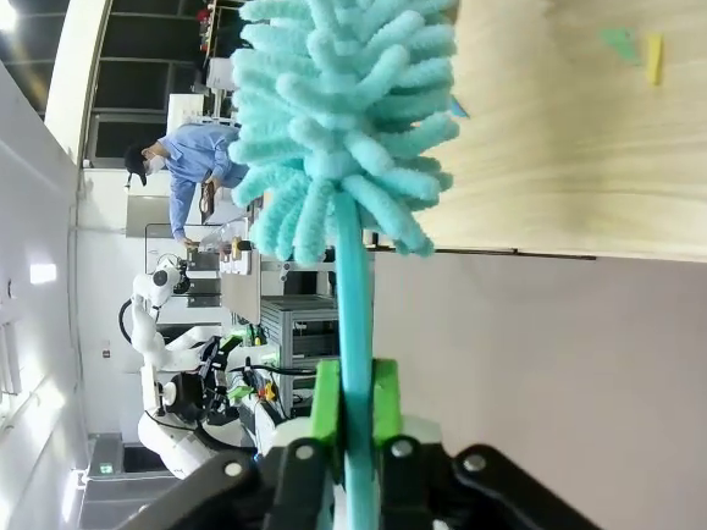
The point at (164, 97) nearer to the lens than the point at (644, 441)? no
How far does the point at (104, 492) lie from the point of view of this shot? 420.0 cm
Depth of the point at (281, 171) from the viewer? 13.4 cm
